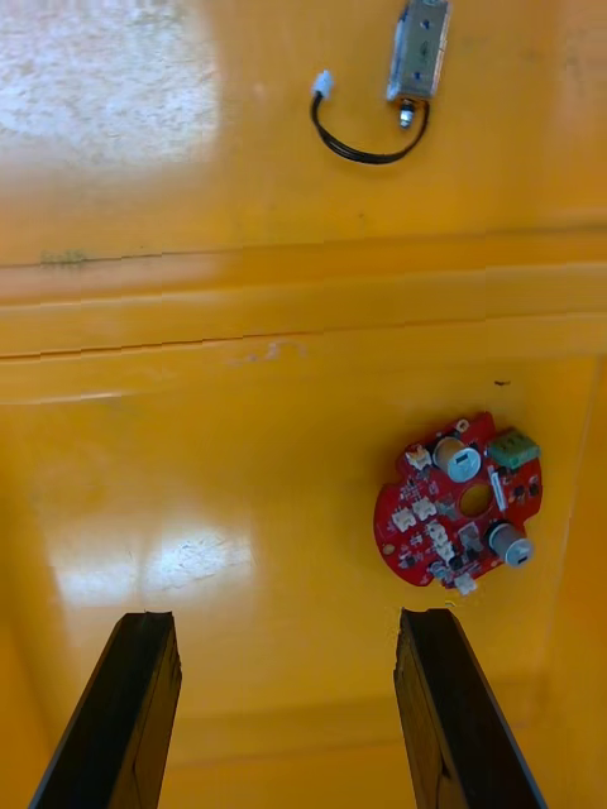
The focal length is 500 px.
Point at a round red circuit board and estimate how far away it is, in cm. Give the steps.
Position in the image: (423, 526)
Edges: (409, 581), (501, 431)
Size in pixels = √((501 − 409)² + (581 − 431)²) = 176 px
Real size ≈ 8.7 cm
Distance = focal length × real size / size in pixels = 500 × 8.7 / 176 = 24.7 cm
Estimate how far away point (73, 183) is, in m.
0.183
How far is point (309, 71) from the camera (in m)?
0.178
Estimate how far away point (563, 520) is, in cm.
26.3
